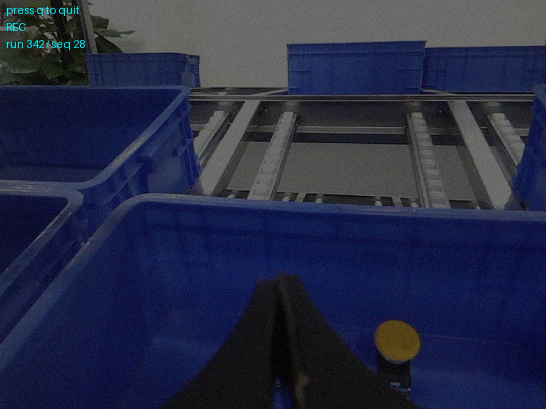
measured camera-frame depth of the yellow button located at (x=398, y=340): 36.8 centimetres
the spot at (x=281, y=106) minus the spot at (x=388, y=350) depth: 70.0 centimetres
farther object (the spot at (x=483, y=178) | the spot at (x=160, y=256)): The spot at (x=483, y=178)
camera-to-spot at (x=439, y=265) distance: 40.4 centimetres
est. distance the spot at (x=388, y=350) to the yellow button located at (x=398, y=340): 1.4 centimetres
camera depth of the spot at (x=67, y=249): 41.5 centimetres
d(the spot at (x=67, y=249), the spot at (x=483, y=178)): 62.2 centimetres
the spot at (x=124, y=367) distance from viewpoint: 42.2 centimetres
